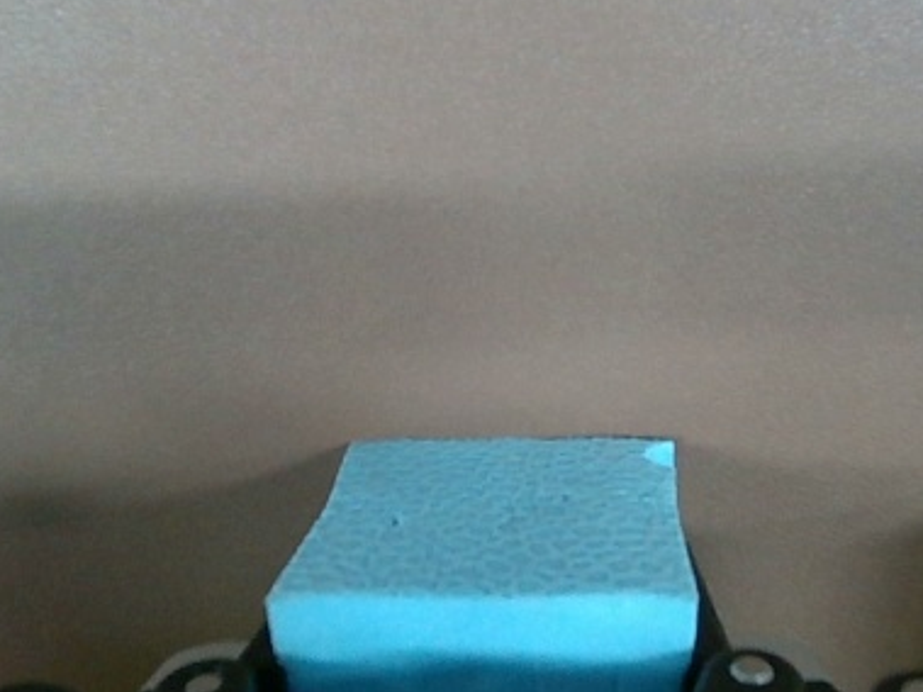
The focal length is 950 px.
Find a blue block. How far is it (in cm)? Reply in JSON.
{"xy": [480, 612], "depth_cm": 11.7}
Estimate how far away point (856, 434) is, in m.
0.176
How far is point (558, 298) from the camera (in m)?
0.169
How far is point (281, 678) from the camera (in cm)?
12.0
